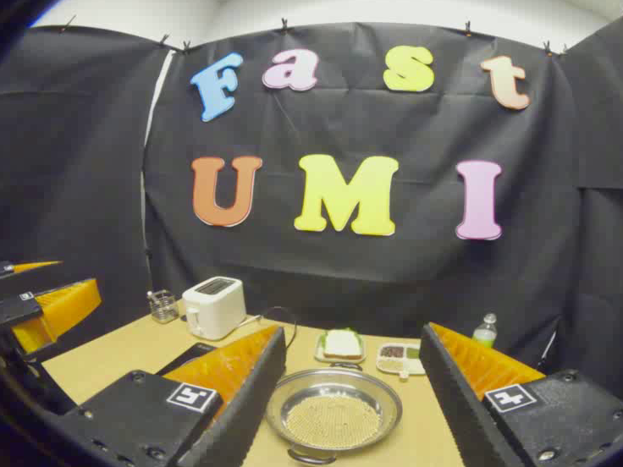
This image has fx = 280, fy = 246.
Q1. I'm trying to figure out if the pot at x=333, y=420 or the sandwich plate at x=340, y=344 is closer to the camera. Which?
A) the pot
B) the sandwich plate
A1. A)

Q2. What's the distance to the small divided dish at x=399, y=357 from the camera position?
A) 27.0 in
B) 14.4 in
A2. A)

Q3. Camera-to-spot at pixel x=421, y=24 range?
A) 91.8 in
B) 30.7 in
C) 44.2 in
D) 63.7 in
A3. B)

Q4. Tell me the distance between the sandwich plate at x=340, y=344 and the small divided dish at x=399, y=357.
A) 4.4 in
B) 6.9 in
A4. B)

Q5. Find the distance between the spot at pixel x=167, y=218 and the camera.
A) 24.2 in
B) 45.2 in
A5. B)

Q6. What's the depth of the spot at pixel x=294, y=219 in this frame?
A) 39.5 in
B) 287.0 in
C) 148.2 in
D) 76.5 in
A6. A)

